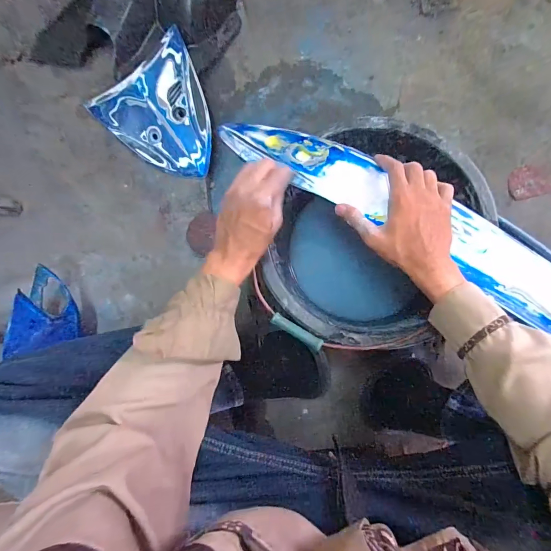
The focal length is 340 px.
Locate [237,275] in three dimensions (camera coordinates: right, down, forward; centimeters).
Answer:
(-4.6, 0.0, 42.0)

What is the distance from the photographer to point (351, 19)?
79.5cm

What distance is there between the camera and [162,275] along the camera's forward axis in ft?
2.34

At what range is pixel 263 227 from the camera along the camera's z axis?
41.3cm

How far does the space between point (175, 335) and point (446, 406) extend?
412 millimetres

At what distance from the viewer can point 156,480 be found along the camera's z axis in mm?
311

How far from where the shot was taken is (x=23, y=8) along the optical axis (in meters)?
0.94

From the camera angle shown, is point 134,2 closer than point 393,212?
No

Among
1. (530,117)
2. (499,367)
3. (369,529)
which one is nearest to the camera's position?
(369,529)

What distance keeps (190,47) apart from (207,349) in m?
0.74

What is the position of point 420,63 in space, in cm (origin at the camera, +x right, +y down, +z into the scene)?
(32.6, -47.7, 75.0)

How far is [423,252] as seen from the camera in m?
0.38

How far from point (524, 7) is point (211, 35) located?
2.371 feet

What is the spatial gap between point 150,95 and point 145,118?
0.05 m

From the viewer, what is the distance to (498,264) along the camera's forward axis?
420mm

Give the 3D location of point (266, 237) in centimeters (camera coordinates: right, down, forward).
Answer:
(-1.1, -4.8, 42.2)

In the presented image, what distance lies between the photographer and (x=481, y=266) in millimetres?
423

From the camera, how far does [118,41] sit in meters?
0.75

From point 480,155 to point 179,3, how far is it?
29.63 inches

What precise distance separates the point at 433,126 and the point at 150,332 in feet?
2.36

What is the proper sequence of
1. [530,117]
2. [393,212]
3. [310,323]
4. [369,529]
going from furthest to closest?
[530,117]
[310,323]
[393,212]
[369,529]

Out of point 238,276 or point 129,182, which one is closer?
point 238,276

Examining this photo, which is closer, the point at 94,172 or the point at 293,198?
the point at 293,198
